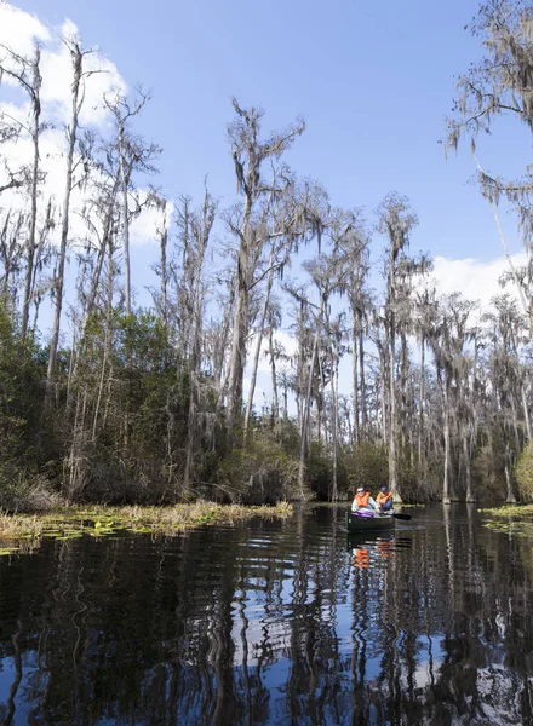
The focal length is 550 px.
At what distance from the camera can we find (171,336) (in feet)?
69.3

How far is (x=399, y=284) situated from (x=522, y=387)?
1029cm

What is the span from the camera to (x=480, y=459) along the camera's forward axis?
140 feet

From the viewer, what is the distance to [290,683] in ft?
12.4

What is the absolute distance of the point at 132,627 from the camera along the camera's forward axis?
4.86 m

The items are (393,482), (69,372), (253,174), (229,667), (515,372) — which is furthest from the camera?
(515,372)

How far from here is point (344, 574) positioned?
8227 millimetres

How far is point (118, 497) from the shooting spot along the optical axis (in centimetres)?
1827

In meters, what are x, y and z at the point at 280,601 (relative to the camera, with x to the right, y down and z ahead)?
(0.15, 2.65, 6.12)

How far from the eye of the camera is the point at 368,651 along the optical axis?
177 inches

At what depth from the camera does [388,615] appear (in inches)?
225

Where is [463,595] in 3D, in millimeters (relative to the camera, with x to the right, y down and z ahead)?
(2445, 2896, 6863)

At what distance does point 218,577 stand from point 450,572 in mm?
3743

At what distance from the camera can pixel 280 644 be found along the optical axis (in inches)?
181

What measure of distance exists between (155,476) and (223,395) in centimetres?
544

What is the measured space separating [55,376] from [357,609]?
16.5m

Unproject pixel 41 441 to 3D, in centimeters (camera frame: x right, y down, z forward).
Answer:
(-686, 238, 1686)

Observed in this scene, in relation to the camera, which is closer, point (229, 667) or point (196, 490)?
point (229, 667)

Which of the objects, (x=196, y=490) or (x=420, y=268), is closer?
(x=196, y=490)

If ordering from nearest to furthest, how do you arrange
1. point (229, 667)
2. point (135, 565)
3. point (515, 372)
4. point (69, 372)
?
point (229, 667) < point (135, 565) < point (69, 372) < point (515, 372)

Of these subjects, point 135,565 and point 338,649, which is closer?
point 338,649

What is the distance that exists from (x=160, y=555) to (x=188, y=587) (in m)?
2.47

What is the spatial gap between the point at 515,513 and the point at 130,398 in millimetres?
16861
